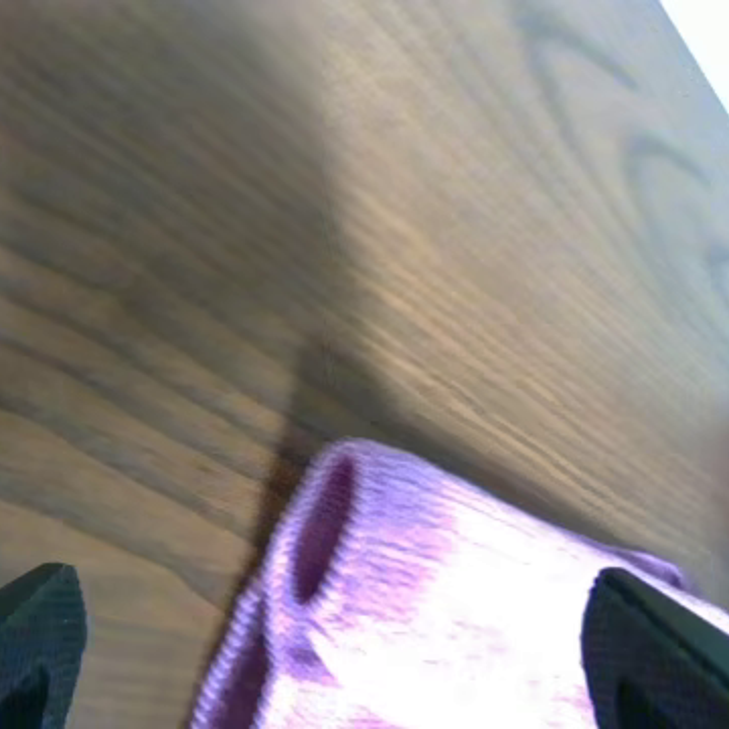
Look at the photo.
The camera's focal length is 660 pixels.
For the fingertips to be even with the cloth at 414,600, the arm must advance 5 cm.
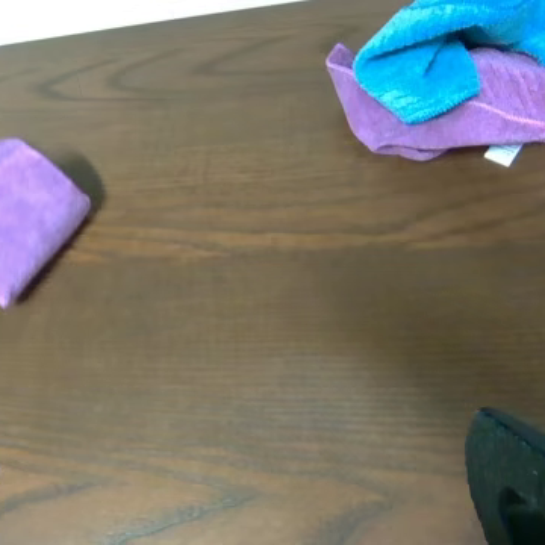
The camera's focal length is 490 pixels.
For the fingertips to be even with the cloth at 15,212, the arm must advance 33 cm.
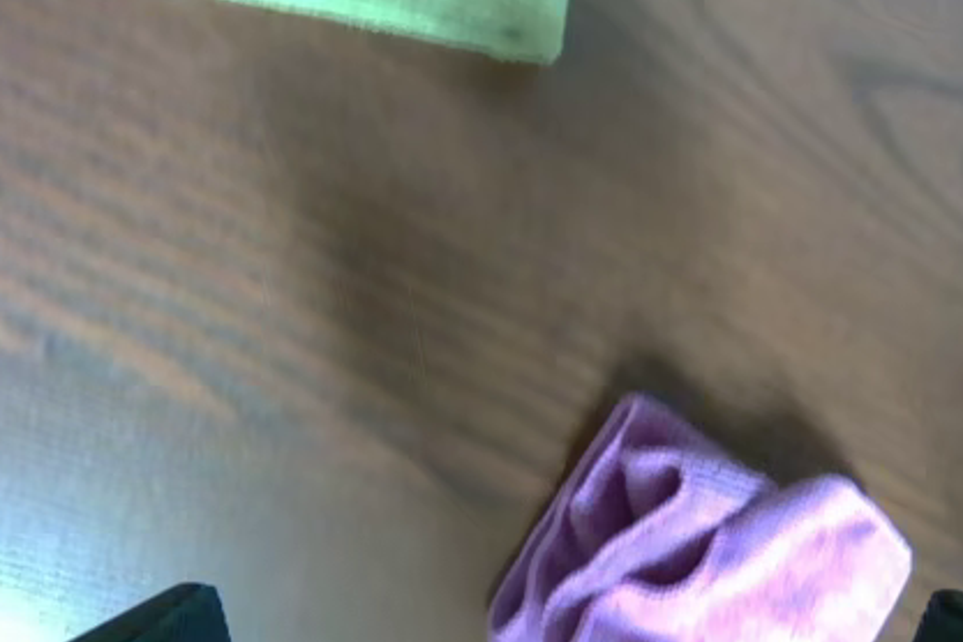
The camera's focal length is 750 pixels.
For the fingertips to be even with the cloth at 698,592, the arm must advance 12 cm.
